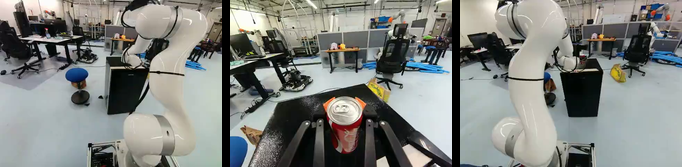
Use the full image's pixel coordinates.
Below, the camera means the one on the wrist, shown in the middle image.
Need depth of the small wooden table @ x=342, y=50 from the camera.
2.31m.
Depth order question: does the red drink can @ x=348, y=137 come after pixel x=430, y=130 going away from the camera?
No.
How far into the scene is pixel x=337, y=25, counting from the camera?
2.97m.
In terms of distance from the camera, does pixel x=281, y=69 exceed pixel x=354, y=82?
Yes.
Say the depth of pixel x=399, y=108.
1.38m.
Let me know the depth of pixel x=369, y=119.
0.13m.
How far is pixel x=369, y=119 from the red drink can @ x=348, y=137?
0.04m.
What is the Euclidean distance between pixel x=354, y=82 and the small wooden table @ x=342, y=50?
0.94m.
